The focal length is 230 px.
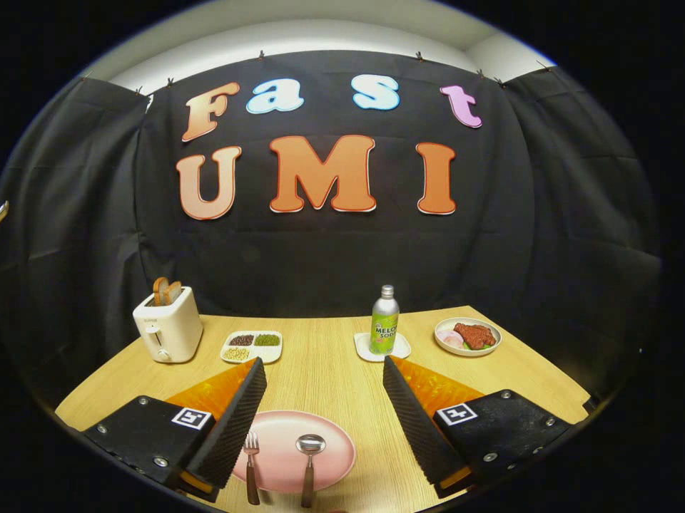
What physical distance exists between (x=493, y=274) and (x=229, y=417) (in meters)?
1.023

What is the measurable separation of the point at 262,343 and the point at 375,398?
31.8 centimetres

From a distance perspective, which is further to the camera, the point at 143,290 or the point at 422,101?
the point at 143,290

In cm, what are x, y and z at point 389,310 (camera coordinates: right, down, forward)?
(10.3, 13.1, 48.3)

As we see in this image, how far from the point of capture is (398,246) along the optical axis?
799mm

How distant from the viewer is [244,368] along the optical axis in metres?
0.117

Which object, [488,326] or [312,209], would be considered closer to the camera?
[488,326]

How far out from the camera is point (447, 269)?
0.824 m

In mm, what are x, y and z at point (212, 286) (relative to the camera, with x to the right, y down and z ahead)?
(-509, 134, 816)

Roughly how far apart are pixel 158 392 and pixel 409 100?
1275mm

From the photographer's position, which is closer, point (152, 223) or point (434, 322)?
point (434, 322)

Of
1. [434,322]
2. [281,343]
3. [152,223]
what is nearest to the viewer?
[281,343]

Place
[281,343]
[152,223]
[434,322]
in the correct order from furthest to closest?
[152,223]
[434,322]
[281,343]

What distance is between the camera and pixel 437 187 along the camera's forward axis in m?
0.757

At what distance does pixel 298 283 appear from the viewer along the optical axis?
2.670 feet

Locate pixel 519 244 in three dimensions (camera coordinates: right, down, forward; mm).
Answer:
(783, -73, 808)

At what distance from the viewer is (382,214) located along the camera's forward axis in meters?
0.774

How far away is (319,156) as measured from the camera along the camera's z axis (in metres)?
0.721

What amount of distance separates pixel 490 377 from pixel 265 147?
3.289 feet

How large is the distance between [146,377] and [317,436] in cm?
41.5

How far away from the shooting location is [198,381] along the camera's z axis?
14.14 inches

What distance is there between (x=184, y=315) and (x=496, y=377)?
734mm

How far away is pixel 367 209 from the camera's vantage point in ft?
2.502
